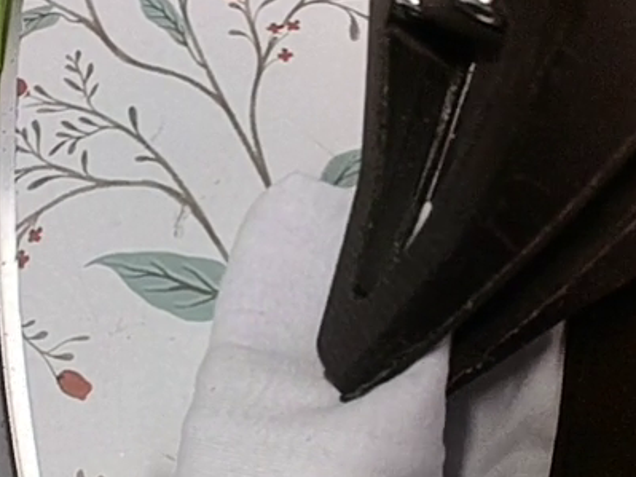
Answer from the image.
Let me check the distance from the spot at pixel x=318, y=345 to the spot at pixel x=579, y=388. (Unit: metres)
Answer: 0.049 metres
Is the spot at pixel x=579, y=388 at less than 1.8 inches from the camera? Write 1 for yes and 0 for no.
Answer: 0
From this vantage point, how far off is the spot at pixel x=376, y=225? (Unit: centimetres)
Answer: 9.1 centimetres
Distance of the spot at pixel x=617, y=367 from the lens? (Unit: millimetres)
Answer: 86 millimetres
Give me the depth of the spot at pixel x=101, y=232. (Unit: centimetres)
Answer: 12.2 centimetres
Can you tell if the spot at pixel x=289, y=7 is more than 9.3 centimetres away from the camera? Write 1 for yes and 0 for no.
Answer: 1
